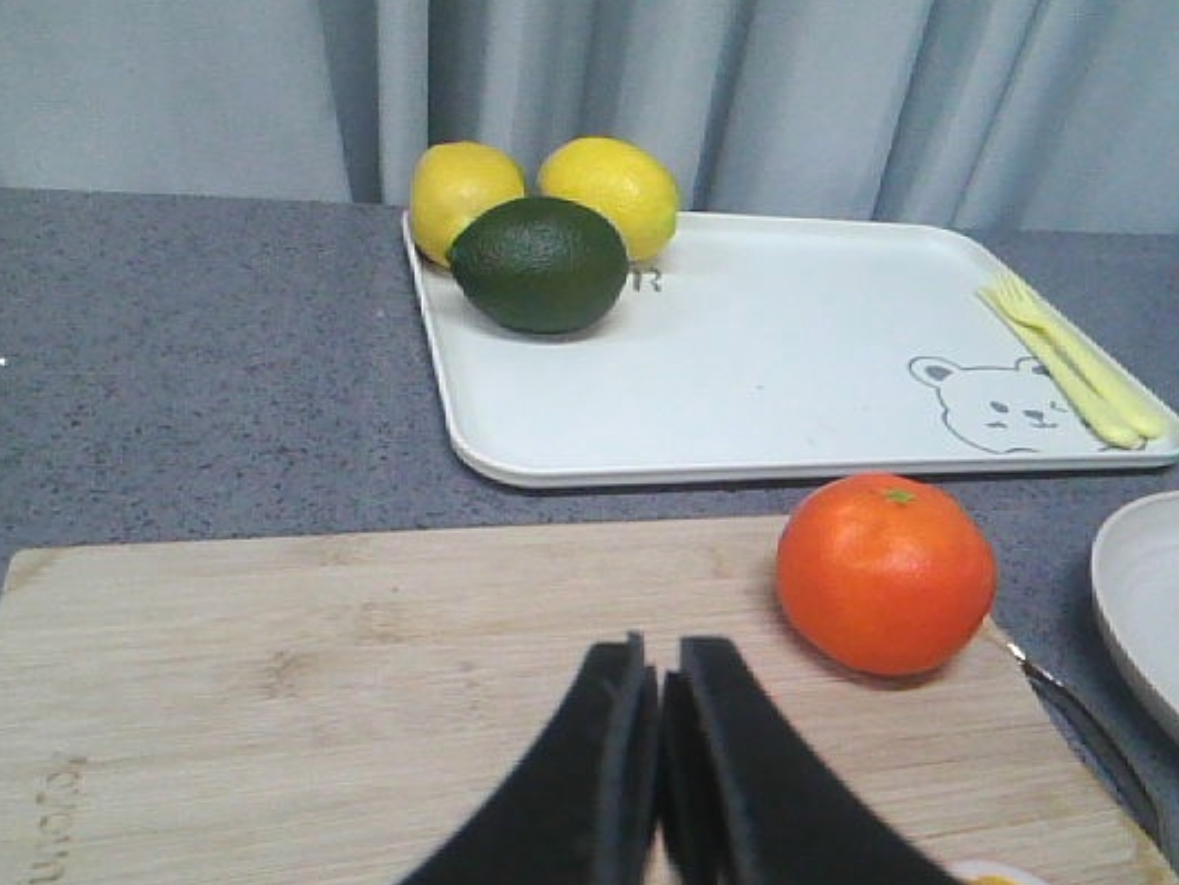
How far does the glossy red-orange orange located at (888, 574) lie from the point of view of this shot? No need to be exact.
That's 34 cm.
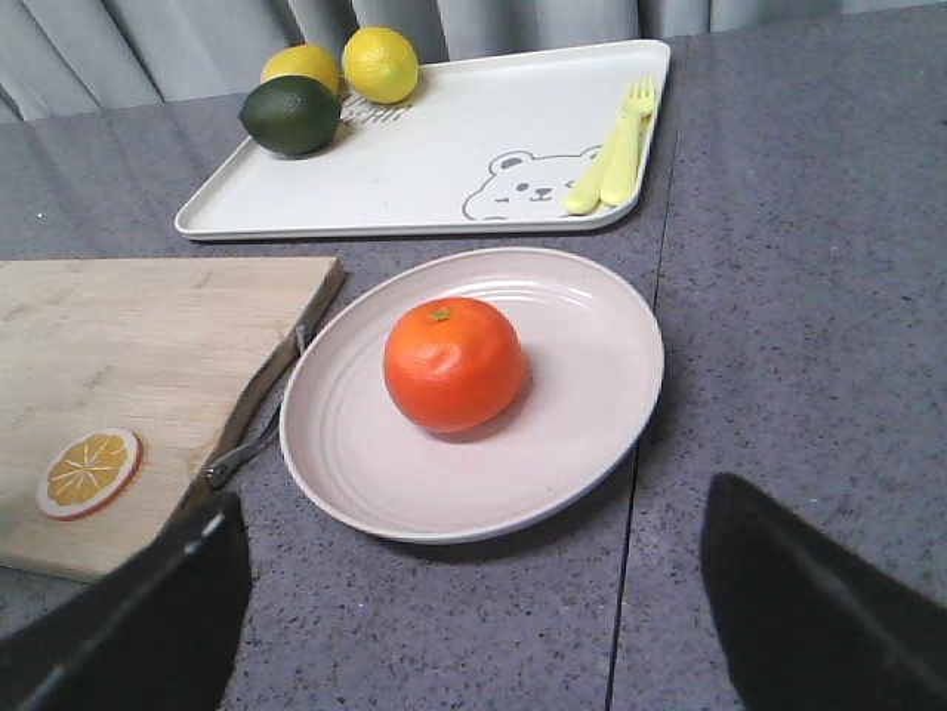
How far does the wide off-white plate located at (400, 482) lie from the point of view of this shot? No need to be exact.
That's 36 cm.
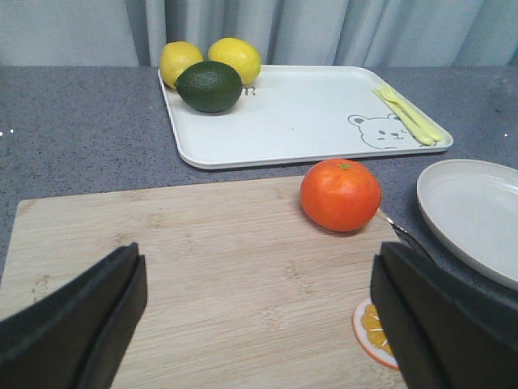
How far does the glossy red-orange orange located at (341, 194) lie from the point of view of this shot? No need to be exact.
That's 34 cm.
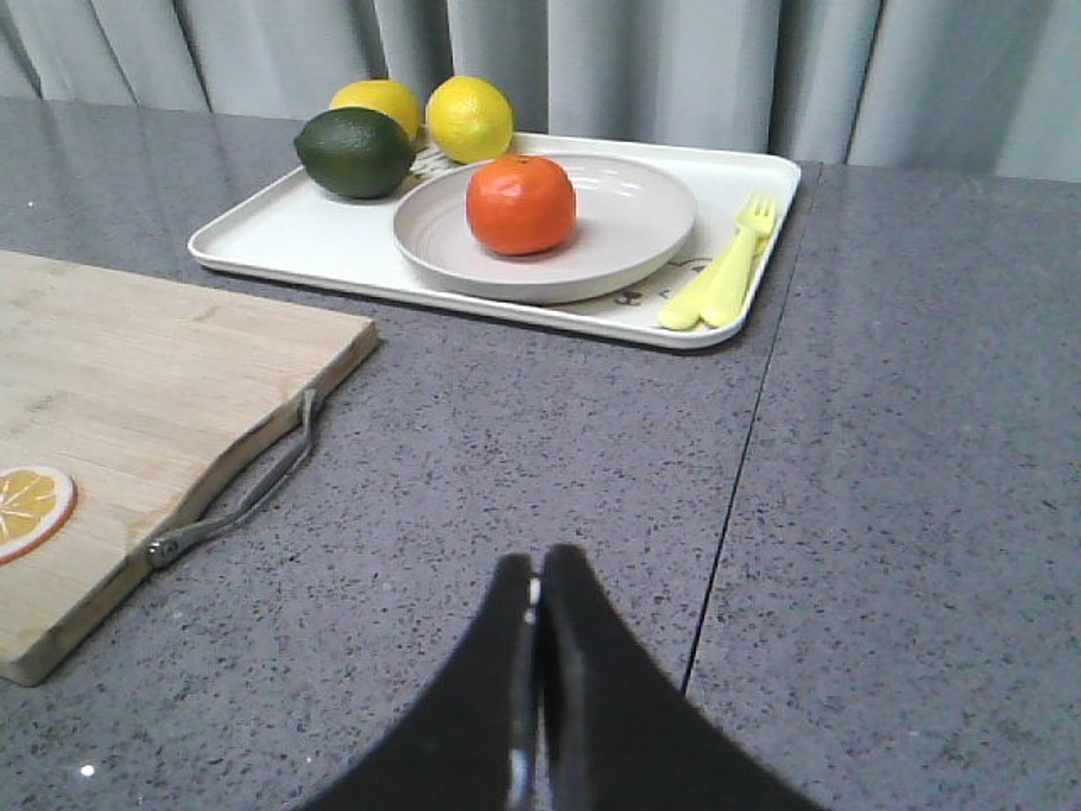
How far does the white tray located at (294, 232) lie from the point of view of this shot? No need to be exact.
That's 61 cm.
